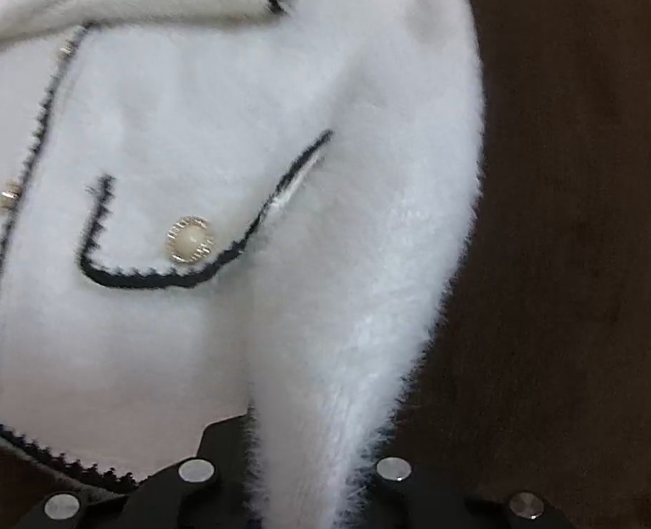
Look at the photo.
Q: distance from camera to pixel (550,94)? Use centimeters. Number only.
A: 20.2
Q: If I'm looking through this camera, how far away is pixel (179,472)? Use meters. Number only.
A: 0.078
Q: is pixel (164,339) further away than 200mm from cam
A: No
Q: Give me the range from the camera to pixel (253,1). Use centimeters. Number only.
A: 21.3
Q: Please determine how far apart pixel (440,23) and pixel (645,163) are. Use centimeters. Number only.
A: 13.5
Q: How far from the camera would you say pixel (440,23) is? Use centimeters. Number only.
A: 20.1
